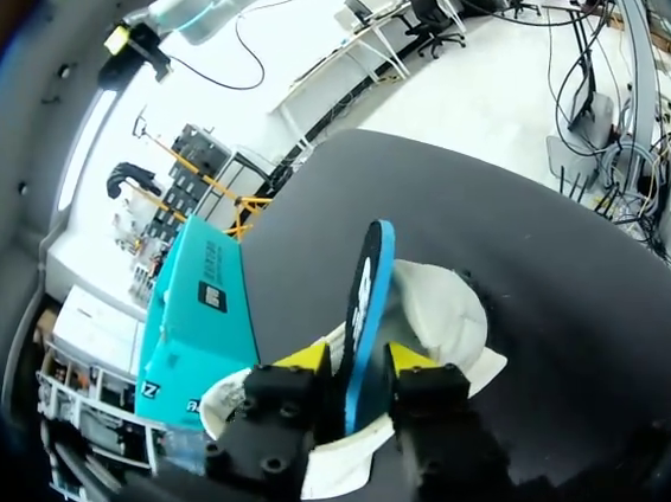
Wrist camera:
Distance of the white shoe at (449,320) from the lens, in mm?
102 millimetres
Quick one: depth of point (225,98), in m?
2.307 metres
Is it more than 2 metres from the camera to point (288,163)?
Yes
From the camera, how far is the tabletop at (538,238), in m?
0.165 metres
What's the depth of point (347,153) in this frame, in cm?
46.8 centimetres
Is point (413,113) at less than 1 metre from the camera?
No
